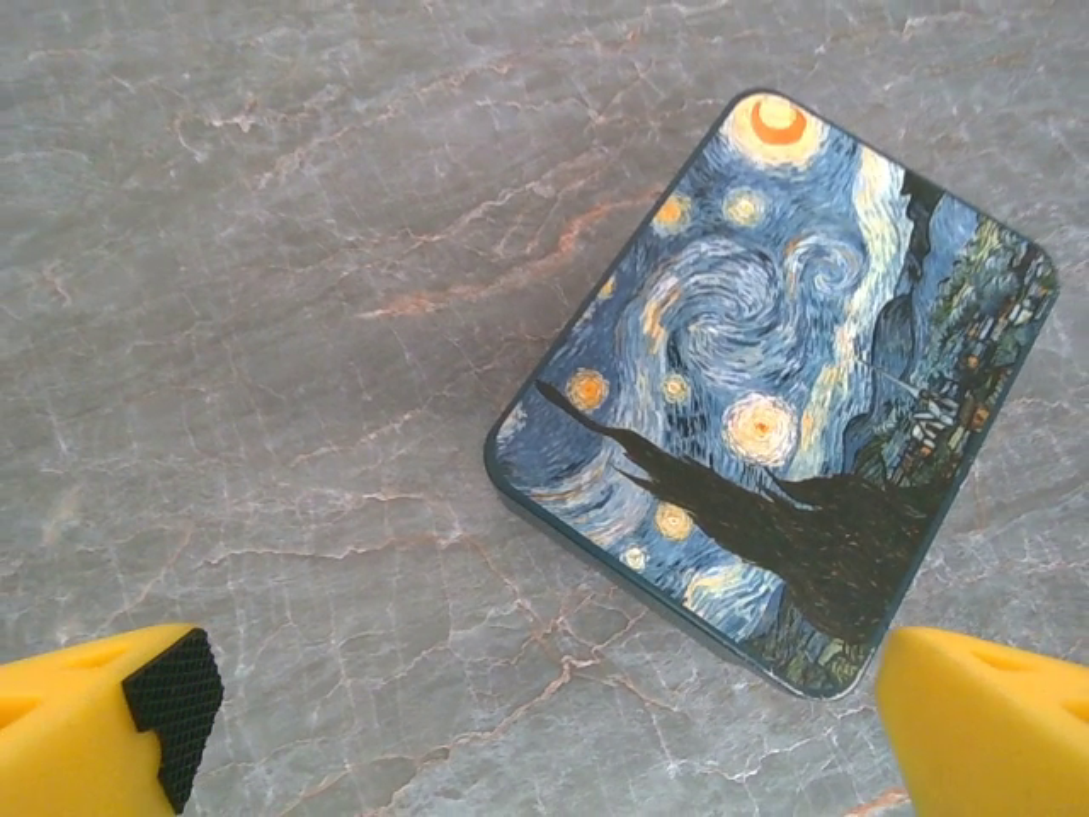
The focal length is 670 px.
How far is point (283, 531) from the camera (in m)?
0.267
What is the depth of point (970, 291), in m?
0.220
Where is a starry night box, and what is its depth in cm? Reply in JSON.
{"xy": [754, 421], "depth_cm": 20.7}
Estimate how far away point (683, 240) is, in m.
0.221
